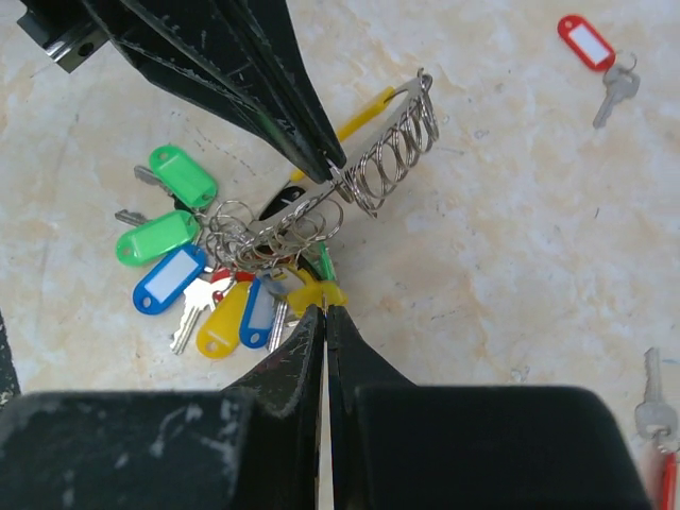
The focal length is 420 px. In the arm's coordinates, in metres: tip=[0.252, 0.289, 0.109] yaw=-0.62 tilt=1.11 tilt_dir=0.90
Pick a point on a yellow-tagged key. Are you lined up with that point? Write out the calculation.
Yellow-tagged key: at (218, 334)
Spot straight below the gripper: (316, 331)
Error right in the image ≈ -0.055 m
Error up in the image ≈ -0.002 m
Image right, in the arm's axes = (cos(yaw), sin(yaw)) = (cos(-0.62), sin(-0.62)) = (0.814, -0.581)
Image up, in the arm's axes = (-sin(yaw), cos(yaw)) = (0.581, 0.814)
Move = error right * image right + error up * image up = -0.055 * (0.814, -0.581) + (-0.002) * (0.581, 0.814) = (-0.046, 0.030) m
Target = tip + move = (0.252, 0.289) + (-0.046, 0.030) = (0.206, 0.319) m
Distance to move = sqrt((-0.046)^2 + 0.030^2) = 0.055 m
Lined up (within 0.02 m)? 0.055 >= 0.02, so no
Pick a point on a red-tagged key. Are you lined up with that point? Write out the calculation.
Red-tagged key: at (584, 39)
Spot straight below the gripper: (316, 331)
Error right in the image ≈ 0.186 m
Error up in the image ≈ 0.203 m
Image right, in the arm's axes = (cos(yaw), sin(yaw)) = (cos(-0.62), sin(-0.62)) = (0.814, -0.581)
Image up, in the arm's axes = (-sin(yaw), cos(yaw)) = (0.581, 0.814)
Move = error right * image right + error up * image up = 0.186 * (0.814, -0.581) + 0.203 * (0.581, 0.814) = (0.269, 0.057) m
Target = tip + move = (0.252, 0.289) + (0.269, 0.057) = (0.521, 0.346) m
Distance to move = sqrt(0.269^2 + 0.057^2) = 0.275 m
Lined up (within 0.02 m)? 0.275 >= 0.02, so no
